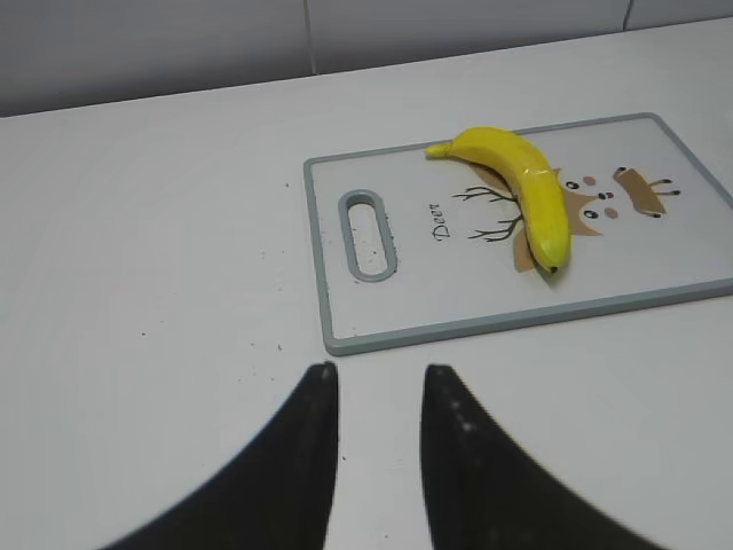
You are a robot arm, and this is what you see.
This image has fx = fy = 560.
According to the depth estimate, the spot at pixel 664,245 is 0.464 meters from the camera.
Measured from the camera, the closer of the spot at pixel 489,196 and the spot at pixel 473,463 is the spot at pixel 473,463.
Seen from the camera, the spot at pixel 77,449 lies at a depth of 0.373 meters.
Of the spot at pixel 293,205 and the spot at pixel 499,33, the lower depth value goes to the spot at pixel 293,205.
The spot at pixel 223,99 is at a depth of 0.642 meters.
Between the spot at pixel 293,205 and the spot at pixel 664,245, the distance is 0.319 meters.
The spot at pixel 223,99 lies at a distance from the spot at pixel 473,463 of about 0.626 meters.
